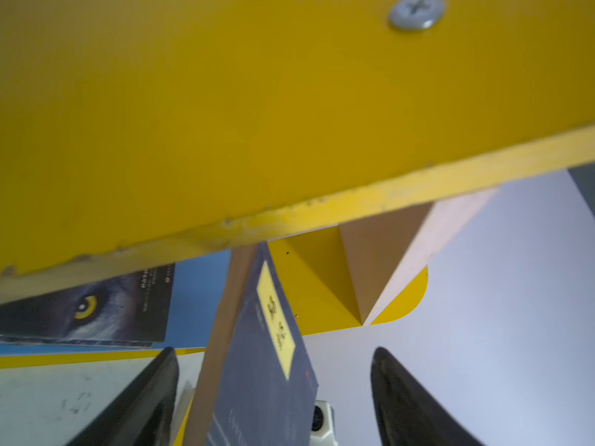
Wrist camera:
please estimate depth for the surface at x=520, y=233 0.627 meters from the camera.
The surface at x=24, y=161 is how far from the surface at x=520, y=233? roughly 0.818 meters
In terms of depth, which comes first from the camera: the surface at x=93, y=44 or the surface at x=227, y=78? It's the surface at x=227, y=78.
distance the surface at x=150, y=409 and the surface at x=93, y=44 It's about 0.119 meters.
